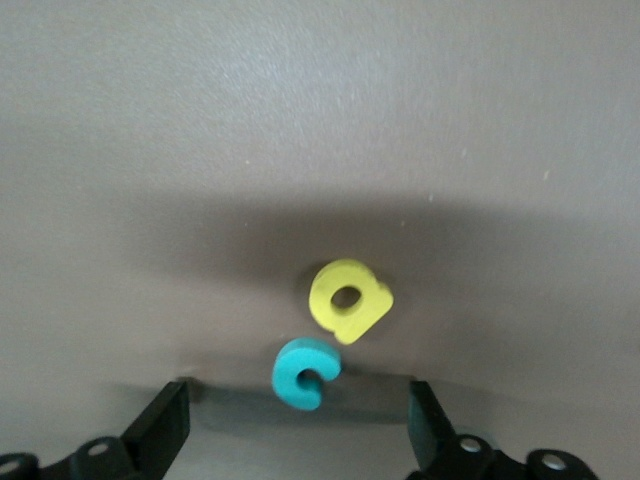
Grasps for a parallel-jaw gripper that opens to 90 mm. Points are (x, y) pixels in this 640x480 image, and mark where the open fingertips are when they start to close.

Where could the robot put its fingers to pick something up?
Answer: [[296, 250], [394, 339]]

